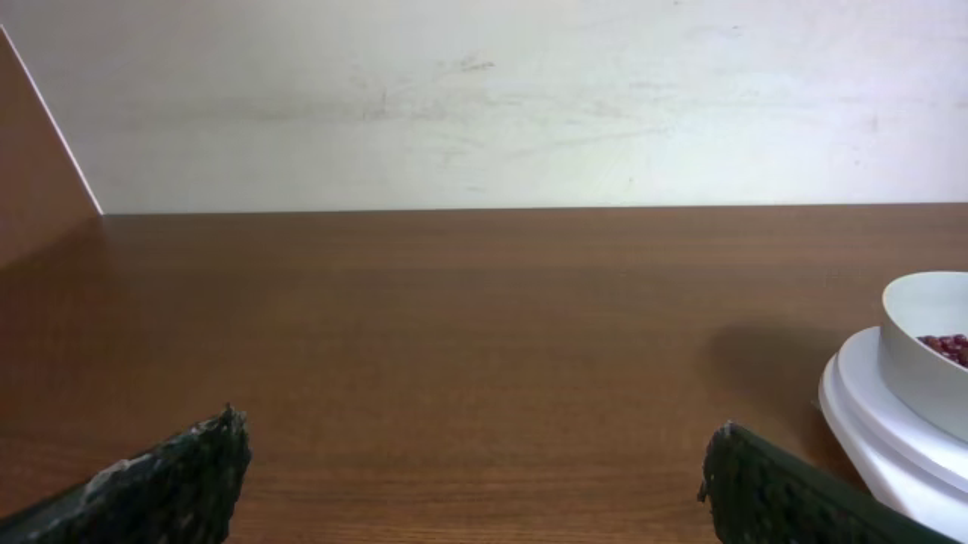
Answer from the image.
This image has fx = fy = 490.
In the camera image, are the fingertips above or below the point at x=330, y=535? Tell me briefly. In the camera image, the fingertips are above the point at x=330, y=535.
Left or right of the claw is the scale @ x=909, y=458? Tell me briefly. Right, that's it.
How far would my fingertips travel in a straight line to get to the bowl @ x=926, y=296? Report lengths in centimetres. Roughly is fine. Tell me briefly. It's 34cm.
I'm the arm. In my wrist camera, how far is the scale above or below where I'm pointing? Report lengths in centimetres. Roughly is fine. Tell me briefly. A correction of 12cm down.
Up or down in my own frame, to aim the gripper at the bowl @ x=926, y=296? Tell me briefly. You'd move down.
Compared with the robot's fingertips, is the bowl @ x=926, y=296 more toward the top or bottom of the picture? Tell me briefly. The bowl @ x=926, y=296 is nearer the top of the picture than the robot's fingertips.
